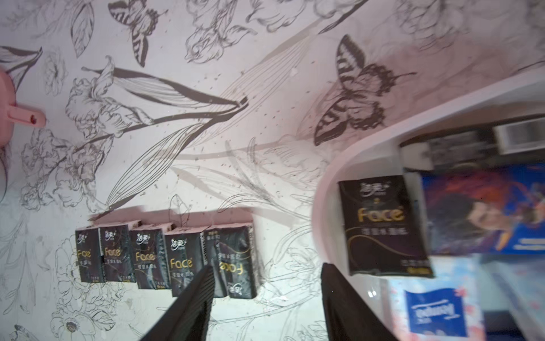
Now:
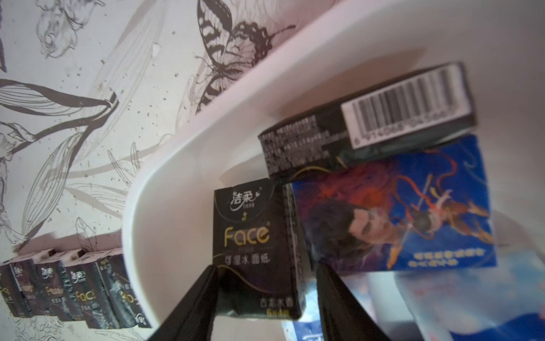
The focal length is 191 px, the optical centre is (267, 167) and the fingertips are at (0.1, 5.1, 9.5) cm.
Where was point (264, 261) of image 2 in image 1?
[402, 233]
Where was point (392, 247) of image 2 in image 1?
[503, 233]
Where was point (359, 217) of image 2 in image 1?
[478, 209]
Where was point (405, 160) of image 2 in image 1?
[515, 171]
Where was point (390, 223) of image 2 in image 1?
[503, 215]
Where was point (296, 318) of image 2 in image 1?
[434, 277]
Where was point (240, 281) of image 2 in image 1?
[379, 247]
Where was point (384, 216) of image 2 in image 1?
[498, 209]
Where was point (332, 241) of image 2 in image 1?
[452, 225]
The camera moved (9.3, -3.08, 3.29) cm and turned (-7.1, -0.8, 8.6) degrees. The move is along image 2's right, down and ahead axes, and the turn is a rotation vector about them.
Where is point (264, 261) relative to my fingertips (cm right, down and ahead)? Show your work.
Match in image 1: (402, 233)
Lens distortion: small
Without the rotation = (402, 233) rotated by (7.1, 0.8, -8.6) degrees = (409, 188)
Shift in x = 409 - 264 = 145 px
Pixels from centre = 409 - 267 = 142 px
Depth = (focal length * move right - pixels from centre * move ahead) / shift = (191 * 9.3 - 142 * 3.29) / 145 = (1776.3 - 467.18) / 145 = 1309.12 / 145 = 9.0 cm
Right of the camera ≈ -0.1 cm
Down from the camera ≈ 4.2 cm
From the fingertips = (right, down, depth) - fingertips = (-0.1, 4.2, 9.0) - (0.1, 5.1, 9.5) = (-0.2, -0.9, -0.5) cm
Between the fingers? maybe
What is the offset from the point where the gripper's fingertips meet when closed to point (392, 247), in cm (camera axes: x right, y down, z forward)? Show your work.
Match in image 1: (503, 233)
Lens distortion: small
Without the rotation = (503, 233) rotated by (7.1, 0.8, -8.6) degrees = (510, 173)
Shift in x = 510 - 392 = 118 px
Pixels from centre = 510 - 267 = 243 px
Depth = (focal length * move right - pixels from centre * move ahead) / shift = (191 * 9.3 - 243 * 3.29) / 118 = (1776.3 - 799.47) / 118 = 976.83 / 118 = 8.3 cm
Right of the camera ≈ 5.4 cm
Down from the camera ≈ 3.3 cm
From the fingertips = (right, down, depth) - fingertips = (5.4, 3.3, 8.3) - (0.1, 5.1, 9.5) = (5.3, -1.8, -1.2) cm
Between the fingers? no
